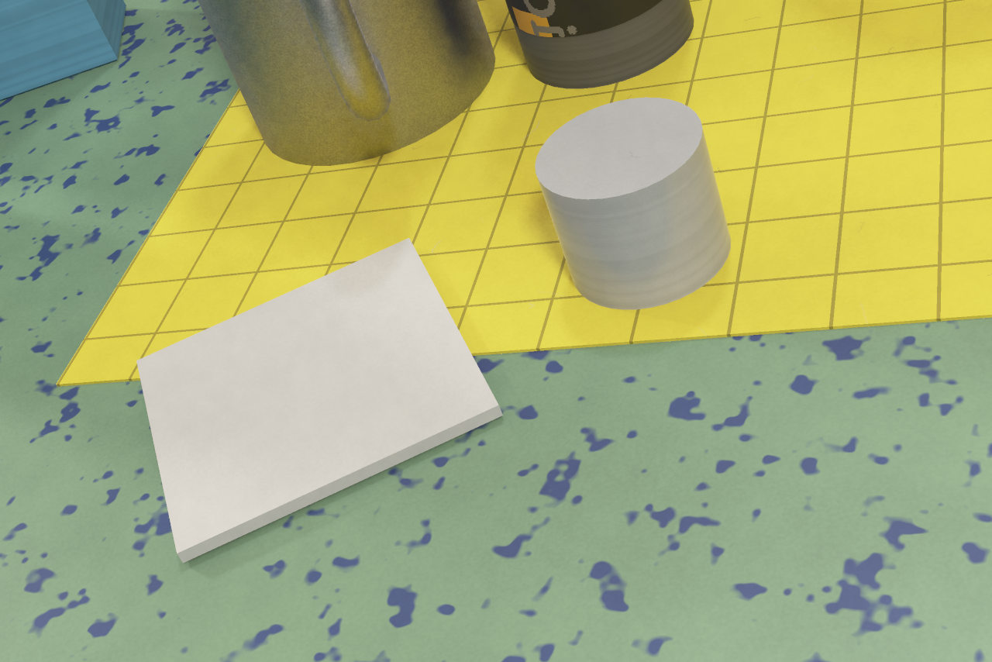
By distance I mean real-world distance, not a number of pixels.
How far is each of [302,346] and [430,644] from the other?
0.297 ft

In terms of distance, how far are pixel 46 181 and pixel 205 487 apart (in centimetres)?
16.4

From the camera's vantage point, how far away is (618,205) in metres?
0.29

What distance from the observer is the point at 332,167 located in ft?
1.26

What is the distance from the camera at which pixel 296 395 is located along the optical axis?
12.28 inches

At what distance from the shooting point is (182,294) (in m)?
0.36

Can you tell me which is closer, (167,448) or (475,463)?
(475,463)

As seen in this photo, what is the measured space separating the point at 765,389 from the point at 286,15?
15.3cm

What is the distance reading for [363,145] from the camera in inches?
14.92

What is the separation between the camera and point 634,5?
0.36 meters

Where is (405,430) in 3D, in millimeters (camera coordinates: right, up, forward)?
(-17, -19, 293)

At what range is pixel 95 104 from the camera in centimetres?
45.6

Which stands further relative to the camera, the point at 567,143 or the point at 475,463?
the point at 567,143

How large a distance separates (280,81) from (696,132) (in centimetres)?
12.2

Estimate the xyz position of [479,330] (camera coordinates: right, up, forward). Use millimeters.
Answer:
(-3, 0, 315)

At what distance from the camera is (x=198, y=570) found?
28.6 cm

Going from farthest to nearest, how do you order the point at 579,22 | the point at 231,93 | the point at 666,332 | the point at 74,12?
1. the point at 74,12
2. the point at 231,93
3. the point at 579,22
4. the point at 666,332

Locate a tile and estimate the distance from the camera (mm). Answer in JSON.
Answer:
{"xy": [308, 397], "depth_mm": 310}
